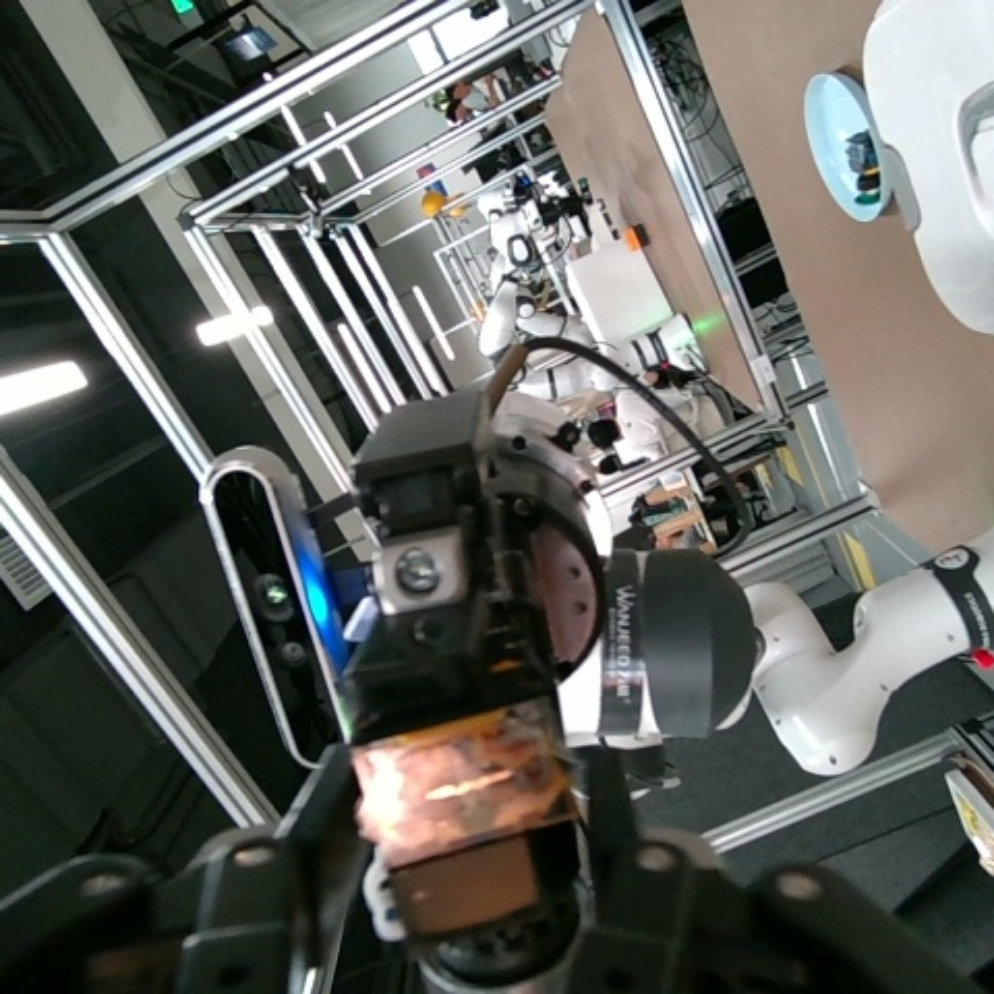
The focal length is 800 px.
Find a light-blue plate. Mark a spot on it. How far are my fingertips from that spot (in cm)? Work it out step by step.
Where the fingertips would meet: pixel (482, 792), depth ≈ 16.4 cm
Light-blue plate: pixel (835, 108), depth ≈ 94.8 cm
Forward = object depth - fingertip depth = 94.8 - 16.4 = 78.4 cm
Right of the fingertips ≈ 36.9 cm
Down from the fingertips ≈ -52.7 cm
Total distance = √(forward² + right² + down²) = √(78.4² + 36.9² + (-52.7)²) = 101.4 cm
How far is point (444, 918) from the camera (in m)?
0.13
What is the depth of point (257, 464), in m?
0.25
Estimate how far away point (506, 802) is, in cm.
12.8
